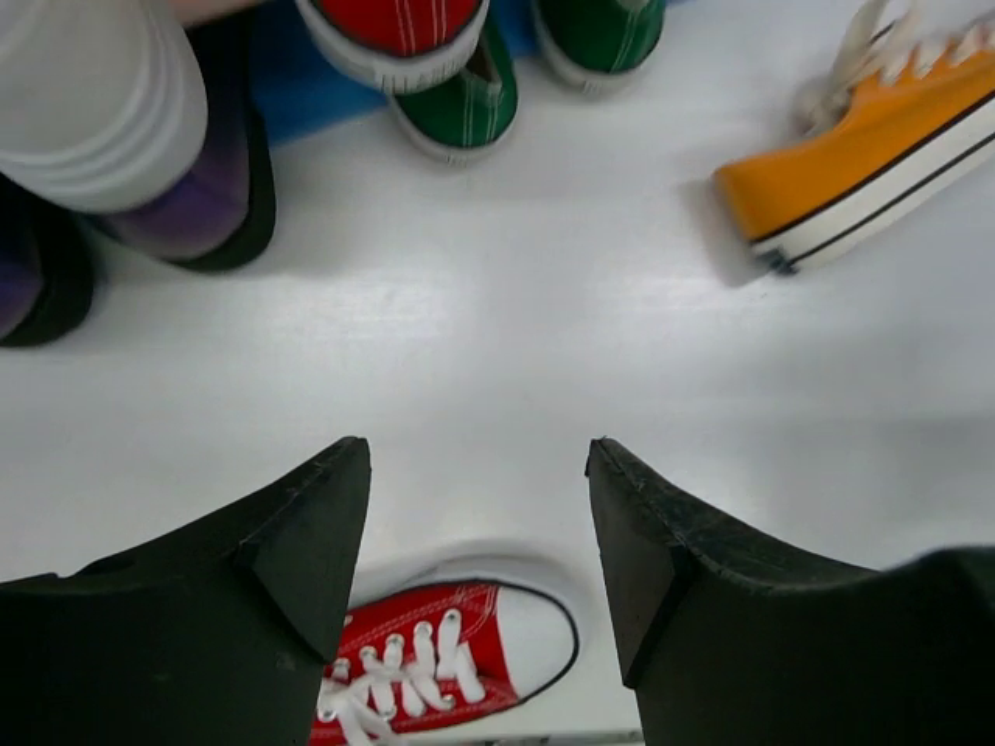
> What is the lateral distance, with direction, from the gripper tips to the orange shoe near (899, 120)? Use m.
right by 0.210 meters
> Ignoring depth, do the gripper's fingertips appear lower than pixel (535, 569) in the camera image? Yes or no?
no
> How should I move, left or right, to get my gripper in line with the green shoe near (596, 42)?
right
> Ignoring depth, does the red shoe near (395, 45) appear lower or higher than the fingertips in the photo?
higher
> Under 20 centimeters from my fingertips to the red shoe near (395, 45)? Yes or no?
yes
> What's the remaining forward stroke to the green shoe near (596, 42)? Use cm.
approximately 23.8 centimeters
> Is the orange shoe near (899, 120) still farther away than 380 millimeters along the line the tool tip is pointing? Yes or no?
no
